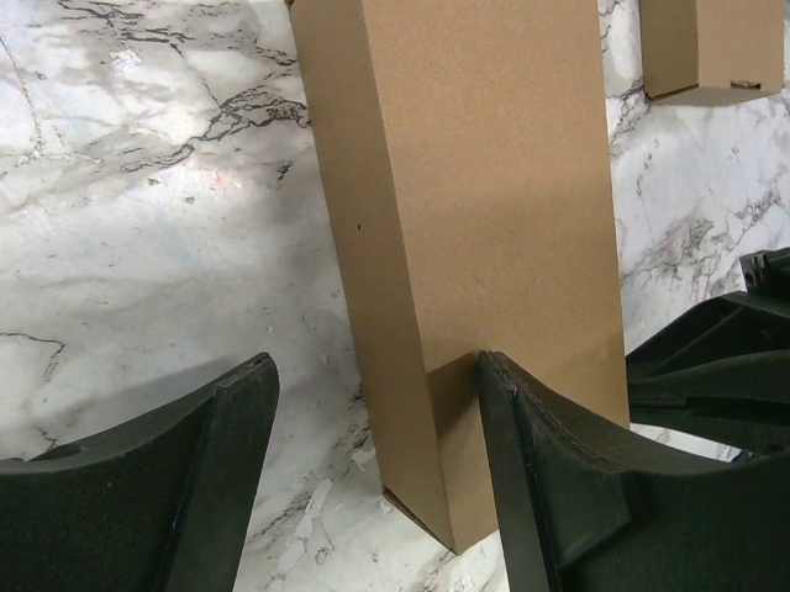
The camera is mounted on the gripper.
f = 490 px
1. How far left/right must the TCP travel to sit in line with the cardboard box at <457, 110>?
2.4 cm right
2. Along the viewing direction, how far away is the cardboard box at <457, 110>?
approx. 13.8 cm
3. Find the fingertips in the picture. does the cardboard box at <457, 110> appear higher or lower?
higher
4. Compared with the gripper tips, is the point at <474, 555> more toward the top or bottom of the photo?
bottom
